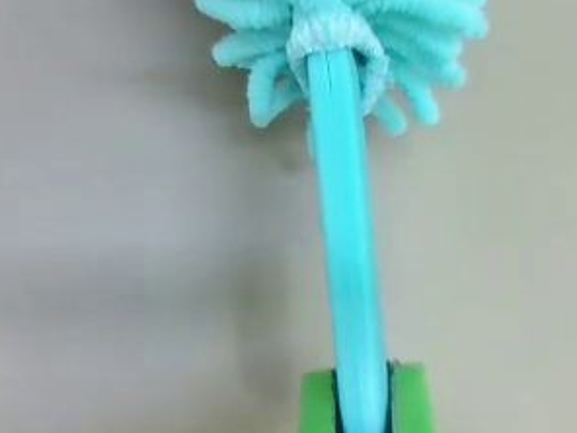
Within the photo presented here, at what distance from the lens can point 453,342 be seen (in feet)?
0.769

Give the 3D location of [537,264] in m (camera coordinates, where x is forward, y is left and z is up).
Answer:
(0.245, -0.089, -0.018)

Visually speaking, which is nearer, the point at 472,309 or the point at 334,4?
the point at 334,4

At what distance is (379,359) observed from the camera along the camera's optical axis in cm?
13.1

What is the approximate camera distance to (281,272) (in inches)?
8.75

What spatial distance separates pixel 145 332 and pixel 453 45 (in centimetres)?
12.3

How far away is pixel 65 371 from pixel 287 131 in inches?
4.03

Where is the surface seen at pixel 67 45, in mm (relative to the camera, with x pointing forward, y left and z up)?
(211, 70, 53)

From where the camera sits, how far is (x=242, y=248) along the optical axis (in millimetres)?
220

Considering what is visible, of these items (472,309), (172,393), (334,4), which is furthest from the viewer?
(472,309)

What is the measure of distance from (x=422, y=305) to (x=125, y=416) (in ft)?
0.336

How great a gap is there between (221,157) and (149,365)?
68 mm

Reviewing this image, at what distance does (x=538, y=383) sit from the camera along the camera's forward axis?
0.793ft

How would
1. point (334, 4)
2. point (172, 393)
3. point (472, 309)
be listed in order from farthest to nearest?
point (472, 309) → point (172, 393) → point (334, 4)

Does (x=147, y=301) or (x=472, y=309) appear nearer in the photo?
(x=147, y=301)

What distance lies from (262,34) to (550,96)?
5.66 inches

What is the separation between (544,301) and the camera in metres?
0.245

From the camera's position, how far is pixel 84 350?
206 millimetres

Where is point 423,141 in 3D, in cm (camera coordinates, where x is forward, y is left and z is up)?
(23.7, -4.6, 2.5)

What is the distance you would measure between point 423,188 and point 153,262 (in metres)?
0.093

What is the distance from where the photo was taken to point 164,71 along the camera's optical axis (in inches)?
8.59

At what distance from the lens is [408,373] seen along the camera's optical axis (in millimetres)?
135
